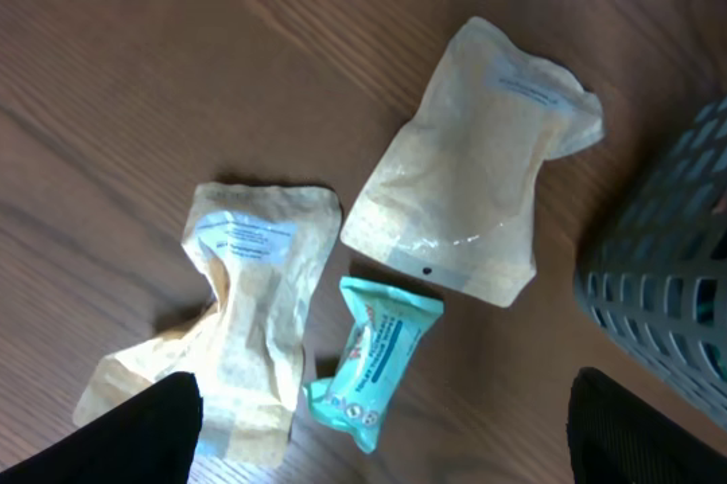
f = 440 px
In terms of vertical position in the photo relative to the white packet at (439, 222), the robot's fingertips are further down.
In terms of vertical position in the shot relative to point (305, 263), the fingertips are further down.
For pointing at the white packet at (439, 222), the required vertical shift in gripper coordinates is down.
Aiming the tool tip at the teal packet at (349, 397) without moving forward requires 0.3 in left and 6.9 in down.
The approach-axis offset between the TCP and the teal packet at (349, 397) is 6.7 in.
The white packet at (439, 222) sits 13.4 in from the camera.
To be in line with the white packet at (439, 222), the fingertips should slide 2.4 in right.
